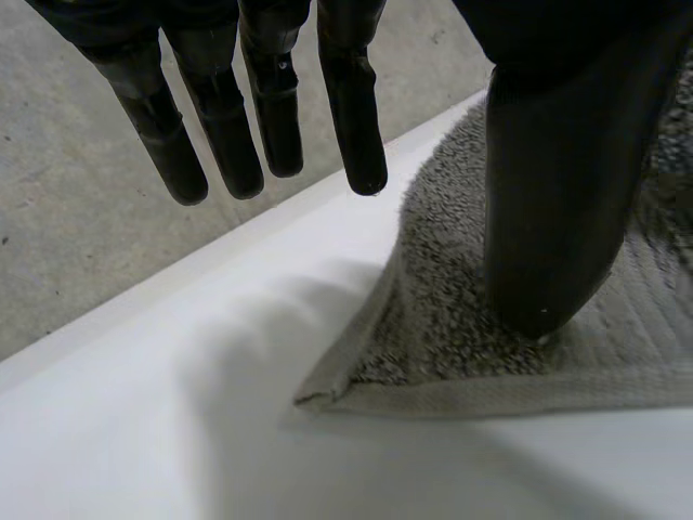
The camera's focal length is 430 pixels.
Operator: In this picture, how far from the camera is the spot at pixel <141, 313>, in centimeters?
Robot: It's 34.7 cm away.
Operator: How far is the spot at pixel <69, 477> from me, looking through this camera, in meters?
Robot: Maybe 0.172 m.
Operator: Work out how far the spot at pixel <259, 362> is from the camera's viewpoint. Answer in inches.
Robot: Somewhere near 7.6 in.
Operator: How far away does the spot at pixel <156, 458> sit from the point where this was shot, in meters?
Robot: Looks like 0.160 m.
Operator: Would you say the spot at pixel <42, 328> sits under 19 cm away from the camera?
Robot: No
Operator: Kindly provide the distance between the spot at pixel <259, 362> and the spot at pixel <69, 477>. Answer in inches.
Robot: Somewhere around 3.4 in.
